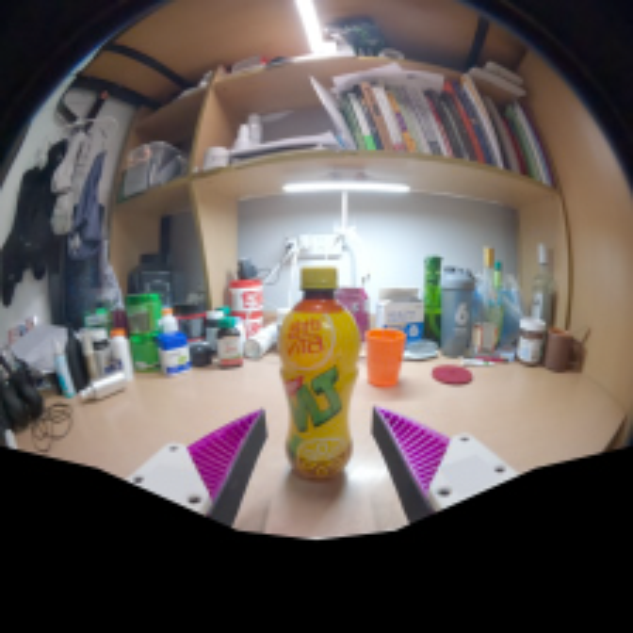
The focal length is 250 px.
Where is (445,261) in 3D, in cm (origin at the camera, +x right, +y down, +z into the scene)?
(46.1, -19.5, 79.8)

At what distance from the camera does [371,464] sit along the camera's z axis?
0.768ft

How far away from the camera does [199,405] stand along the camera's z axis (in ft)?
1.162

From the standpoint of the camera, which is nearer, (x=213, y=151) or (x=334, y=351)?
(x=334, y=351)

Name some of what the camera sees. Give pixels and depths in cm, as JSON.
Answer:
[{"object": "yellow drink bottle", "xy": [320, 377], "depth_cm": 18.3}, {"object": "light desk", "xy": [170, 430], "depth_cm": 27.3}, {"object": "pink lid-like disc", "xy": [450, 374], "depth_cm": 44.5}, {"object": "orange cup", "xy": [385, 357], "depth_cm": 41.7}]

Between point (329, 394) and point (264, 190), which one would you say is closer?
point (329, 394)

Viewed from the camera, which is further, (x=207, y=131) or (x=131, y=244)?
(x=131, y=244)

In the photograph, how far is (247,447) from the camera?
0.106 meters

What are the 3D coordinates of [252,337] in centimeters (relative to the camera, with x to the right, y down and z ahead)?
(-15.7, 5.4, 58.0)

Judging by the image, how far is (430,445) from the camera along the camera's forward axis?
0.092 meters

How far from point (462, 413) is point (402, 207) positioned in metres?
0.723

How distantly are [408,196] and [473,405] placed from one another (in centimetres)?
73.6

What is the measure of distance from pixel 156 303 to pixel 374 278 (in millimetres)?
684

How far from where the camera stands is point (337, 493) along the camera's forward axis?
0.638ft

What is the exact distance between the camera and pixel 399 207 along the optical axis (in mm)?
789

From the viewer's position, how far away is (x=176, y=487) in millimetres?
59

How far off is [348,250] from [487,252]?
468 mm

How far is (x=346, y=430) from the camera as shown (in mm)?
211
